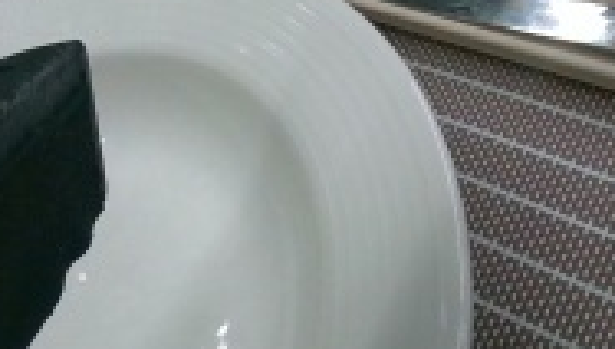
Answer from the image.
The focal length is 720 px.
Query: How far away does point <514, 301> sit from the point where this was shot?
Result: Point <514, 301> sits about 15.2 centimeters away.
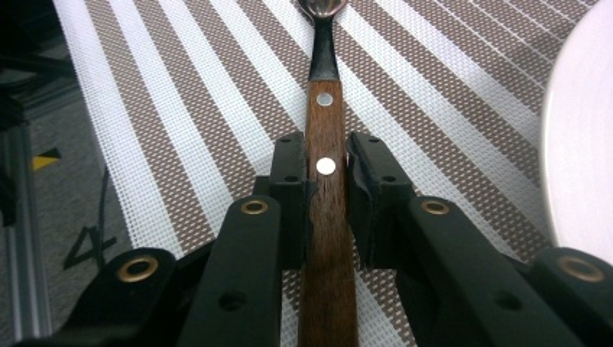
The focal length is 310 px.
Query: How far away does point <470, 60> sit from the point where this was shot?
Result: Point <470, 60> sits about 13.1 centimeters away.
